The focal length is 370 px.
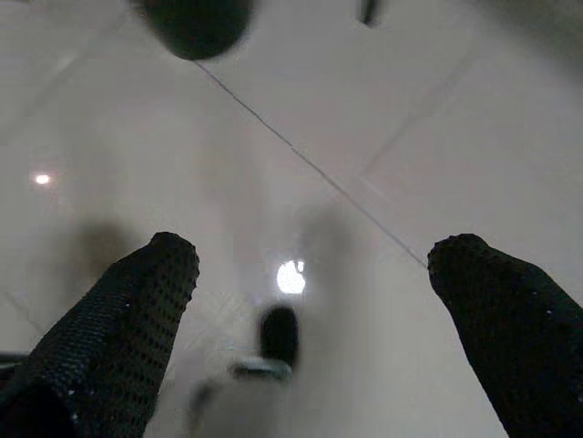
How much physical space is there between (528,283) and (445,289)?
23 millimetres

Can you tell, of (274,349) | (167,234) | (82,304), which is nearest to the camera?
(82,304)

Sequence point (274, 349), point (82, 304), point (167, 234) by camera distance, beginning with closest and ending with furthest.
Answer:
point (82, 304)
point (167, 234)
point (274, 349)

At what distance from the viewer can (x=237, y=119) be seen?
0.659m

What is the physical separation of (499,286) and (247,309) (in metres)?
0.577

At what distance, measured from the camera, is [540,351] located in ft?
0.207

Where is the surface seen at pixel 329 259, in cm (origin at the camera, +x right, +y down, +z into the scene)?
(6.6, 7.5, 62.8)

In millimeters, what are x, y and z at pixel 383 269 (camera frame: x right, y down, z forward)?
(157, 91, 622)

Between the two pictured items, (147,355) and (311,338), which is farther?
(311,338)

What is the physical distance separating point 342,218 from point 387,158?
13.0cm

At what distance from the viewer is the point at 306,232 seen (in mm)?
634

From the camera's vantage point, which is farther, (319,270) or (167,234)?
(319,270)

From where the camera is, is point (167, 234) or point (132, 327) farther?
point (167, 234)

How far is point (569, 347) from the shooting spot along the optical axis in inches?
2.38

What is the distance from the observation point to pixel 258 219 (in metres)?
0.640

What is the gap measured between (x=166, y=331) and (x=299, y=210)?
0.562 meters

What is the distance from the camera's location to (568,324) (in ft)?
0.201

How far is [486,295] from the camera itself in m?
0.078

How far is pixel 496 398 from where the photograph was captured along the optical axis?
75 mm

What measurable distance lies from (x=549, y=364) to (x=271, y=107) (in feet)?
2.088

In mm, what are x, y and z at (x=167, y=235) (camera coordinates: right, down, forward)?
(-30, 5, 90)

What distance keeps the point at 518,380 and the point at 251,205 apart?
0.588 m

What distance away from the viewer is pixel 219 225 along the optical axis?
2.109 feet
